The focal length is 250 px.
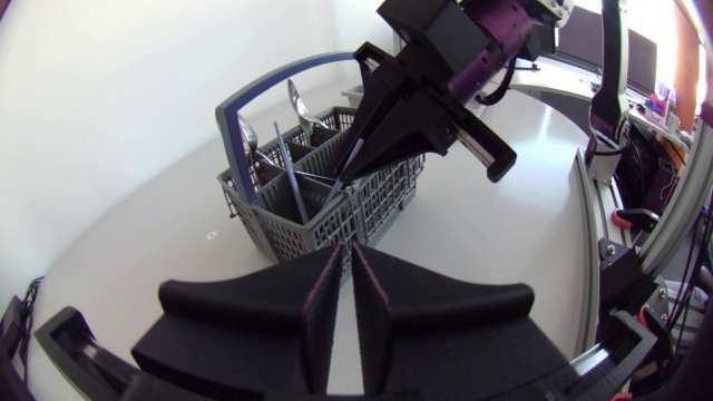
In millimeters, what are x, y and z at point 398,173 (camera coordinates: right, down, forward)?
(59, -10, 281)

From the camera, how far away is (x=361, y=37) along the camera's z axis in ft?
3.57

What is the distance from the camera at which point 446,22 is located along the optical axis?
0.11 metres

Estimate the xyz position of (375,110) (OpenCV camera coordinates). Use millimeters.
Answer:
(22, -51, 176)

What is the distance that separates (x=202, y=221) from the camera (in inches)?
15.17

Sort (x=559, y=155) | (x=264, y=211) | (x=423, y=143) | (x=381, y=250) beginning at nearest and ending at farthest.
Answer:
(x=423, y=143), (x=264, y=211), (x=381, y=250), (x=559, y=155)

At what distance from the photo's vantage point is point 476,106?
0.64m

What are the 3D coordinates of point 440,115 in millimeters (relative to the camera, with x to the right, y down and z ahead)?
(58, -41, 144)

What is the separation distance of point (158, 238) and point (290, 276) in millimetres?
443

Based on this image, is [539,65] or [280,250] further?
[539,65]

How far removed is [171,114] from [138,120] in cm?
9.9

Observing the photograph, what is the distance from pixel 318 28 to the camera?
0.87m

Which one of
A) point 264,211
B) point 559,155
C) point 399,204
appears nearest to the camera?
point 264,211

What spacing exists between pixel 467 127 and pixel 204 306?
15.9 centimetres

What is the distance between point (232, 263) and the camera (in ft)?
1.00

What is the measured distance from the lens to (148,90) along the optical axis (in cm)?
47.9

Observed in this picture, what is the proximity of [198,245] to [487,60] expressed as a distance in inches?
16.67

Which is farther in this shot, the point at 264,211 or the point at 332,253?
the point at 264,211

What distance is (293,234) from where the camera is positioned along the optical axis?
0.643 feet

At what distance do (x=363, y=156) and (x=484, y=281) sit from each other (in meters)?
0.20

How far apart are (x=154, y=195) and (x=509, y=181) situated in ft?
2.44

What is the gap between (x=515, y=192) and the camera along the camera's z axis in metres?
0.34

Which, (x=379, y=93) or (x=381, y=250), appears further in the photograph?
(x=381, y=250)
